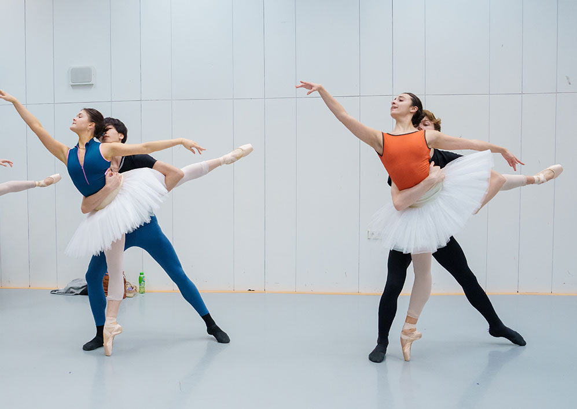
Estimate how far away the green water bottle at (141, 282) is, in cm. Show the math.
Edge pixels: (141, 272), (141, 293)
True size ~ 22.4 cm
Apparent size = 293 - 272 = 21 px
Focal length ~ 450 px
Depth = focal length * true size / apparent size = 450 * 22.4 / 21 = 480.0 cm
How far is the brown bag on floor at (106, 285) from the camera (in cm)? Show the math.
Edge pixels: (106, 272), (106, 296)
True size ~ 23.5 cm
Apparent size = 296 - 272 = 24 px
Depth = focal length * true size / apparent size = 450 * 23.5 / 24 = 440.6 cm
